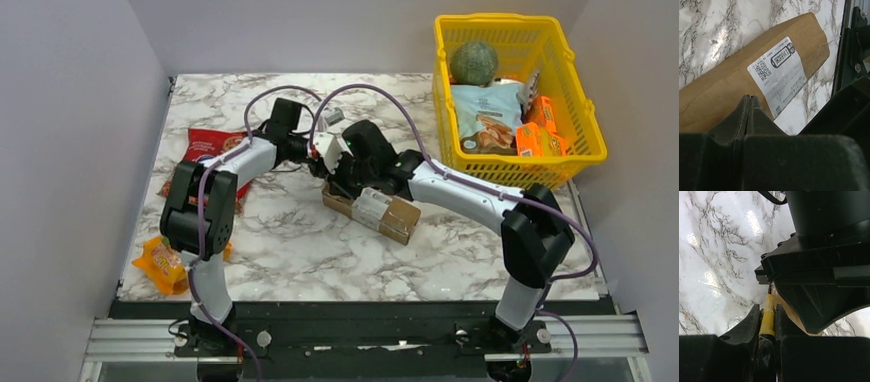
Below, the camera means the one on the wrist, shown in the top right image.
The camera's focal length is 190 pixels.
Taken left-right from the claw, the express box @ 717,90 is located 1 inch to the left.
